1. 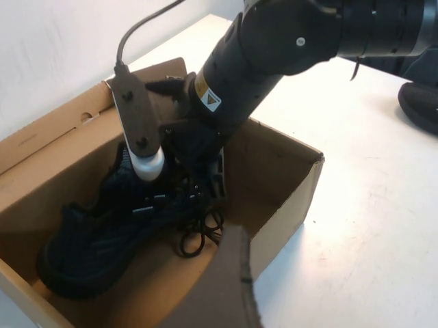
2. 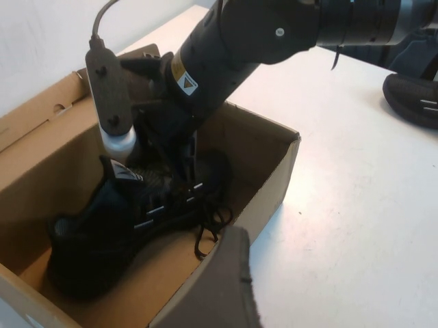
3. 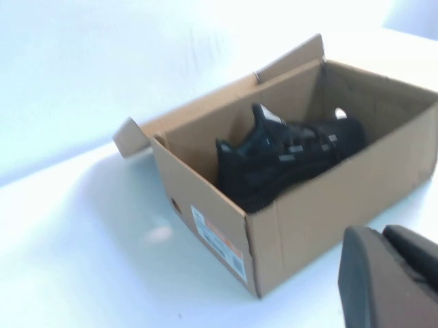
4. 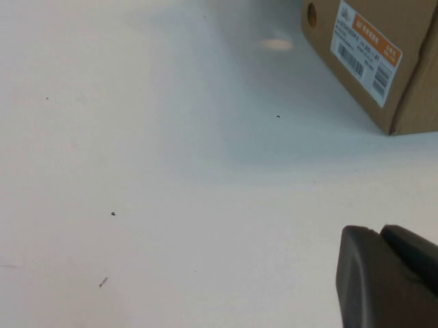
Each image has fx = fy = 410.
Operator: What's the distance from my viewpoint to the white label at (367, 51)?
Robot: 34.7 cm.
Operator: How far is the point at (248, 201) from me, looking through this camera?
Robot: 28.5 cm.
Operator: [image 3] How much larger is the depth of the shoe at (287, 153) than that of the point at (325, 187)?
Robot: 12.1 cm.
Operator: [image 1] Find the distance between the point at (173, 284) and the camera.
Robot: 49.3 cm.
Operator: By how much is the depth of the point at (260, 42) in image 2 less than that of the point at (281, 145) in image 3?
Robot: 27.1 cm.
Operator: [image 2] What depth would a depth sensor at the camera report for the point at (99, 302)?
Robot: 46.8 cm.
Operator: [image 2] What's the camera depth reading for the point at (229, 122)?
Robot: 52.5 cm.
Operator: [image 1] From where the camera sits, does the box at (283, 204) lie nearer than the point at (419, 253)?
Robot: Yep.
